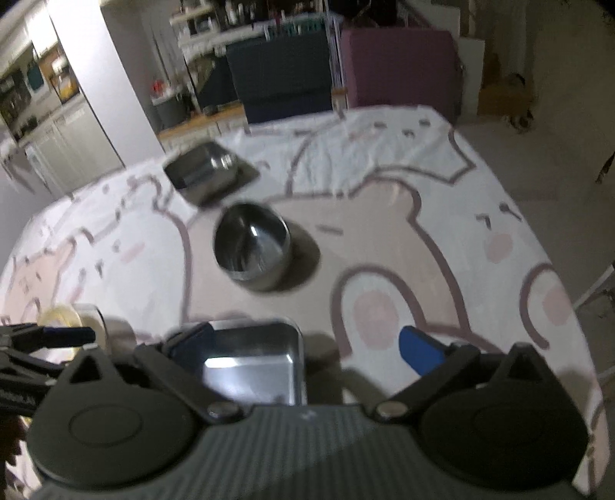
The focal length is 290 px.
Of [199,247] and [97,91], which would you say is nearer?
[199,247]

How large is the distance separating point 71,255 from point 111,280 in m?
0.186

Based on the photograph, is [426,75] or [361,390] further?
[426,75]

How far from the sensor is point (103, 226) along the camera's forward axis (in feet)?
1.477

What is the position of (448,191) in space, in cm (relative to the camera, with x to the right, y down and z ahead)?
(19.2, -9.6, 34.8)

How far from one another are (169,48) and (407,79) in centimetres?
186.5

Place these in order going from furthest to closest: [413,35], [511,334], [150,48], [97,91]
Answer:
[150,48]
[97,91]
[413,35]
[511,334]

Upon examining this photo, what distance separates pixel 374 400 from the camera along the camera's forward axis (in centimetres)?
22.2

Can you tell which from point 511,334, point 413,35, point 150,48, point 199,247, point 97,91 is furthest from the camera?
point 150,48

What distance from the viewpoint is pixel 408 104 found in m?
1.631

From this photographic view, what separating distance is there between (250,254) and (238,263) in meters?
0.020

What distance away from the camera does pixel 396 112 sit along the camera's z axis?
49.6 centimetres

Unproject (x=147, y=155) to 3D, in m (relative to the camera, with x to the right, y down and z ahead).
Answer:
(-1.338, -0.883, 2.010)

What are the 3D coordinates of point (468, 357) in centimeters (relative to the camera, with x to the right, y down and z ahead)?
(5.0, 3.0, 7.5)

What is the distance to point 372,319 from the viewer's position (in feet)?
0.875

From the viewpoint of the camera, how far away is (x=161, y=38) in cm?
156.0

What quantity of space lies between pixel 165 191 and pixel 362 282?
15.33 inches

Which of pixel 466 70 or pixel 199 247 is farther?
pixel 466 70

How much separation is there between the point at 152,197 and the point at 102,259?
0.146m

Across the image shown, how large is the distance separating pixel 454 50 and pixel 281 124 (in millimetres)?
1748

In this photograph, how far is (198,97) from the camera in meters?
1.784

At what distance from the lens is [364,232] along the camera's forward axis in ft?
1.085

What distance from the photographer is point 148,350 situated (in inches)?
3.17
